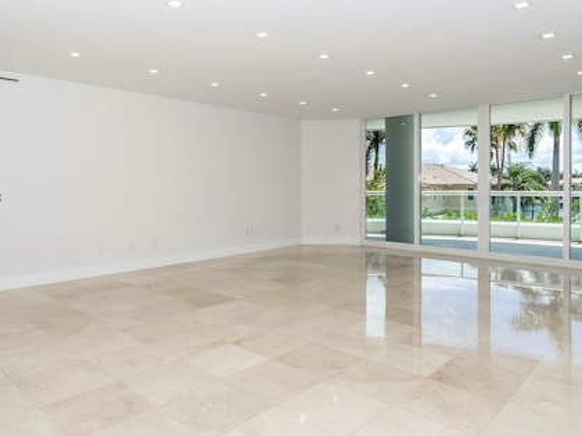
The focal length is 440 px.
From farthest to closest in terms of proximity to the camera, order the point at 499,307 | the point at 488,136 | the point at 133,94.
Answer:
the point at 488,136
the point at 133,94
the point at 499,307

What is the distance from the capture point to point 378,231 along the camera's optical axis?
10460 mm

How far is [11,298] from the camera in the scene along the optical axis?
212 inches

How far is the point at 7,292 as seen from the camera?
5.65 m

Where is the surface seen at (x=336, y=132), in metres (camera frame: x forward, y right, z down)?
(10.38, 1.06, -2.05)

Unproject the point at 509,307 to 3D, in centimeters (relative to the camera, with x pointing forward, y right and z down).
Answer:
(526, 252, 104)

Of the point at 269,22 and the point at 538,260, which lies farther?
the point at 538,260

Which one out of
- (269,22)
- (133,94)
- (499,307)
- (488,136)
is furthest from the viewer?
(488,136)

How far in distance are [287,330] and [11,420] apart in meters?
2.41

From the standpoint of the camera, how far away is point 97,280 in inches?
253

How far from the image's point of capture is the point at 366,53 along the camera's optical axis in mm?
5079

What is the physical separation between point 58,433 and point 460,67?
5824 mm

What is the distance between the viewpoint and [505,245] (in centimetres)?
898

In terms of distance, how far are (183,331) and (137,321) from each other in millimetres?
618

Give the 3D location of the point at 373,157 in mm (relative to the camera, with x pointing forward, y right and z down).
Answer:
(10372, 1928, -1450)

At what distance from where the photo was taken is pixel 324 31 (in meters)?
4.32

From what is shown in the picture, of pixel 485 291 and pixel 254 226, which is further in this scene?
pixel 254 226

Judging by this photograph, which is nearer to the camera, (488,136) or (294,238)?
(488,136)

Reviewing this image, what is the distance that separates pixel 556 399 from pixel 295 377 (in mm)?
1749

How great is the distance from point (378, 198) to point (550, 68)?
491 cm

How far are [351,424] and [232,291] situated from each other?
343 cm

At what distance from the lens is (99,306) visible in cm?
507

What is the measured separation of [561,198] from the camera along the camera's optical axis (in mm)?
8056
